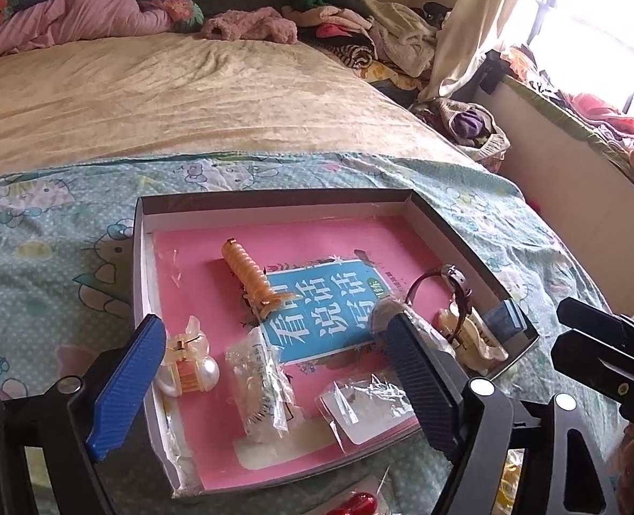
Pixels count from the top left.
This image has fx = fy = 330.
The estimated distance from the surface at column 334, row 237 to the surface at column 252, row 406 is 7.8 inches.
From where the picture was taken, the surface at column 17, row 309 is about 6.4 inches away.
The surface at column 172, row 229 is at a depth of 10.6 inches.
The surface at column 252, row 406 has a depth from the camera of 6.5 inches.
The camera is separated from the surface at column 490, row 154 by 53.4 inches.
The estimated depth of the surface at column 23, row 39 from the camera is 25.0 inches.
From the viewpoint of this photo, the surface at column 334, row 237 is 12.9 inches away.
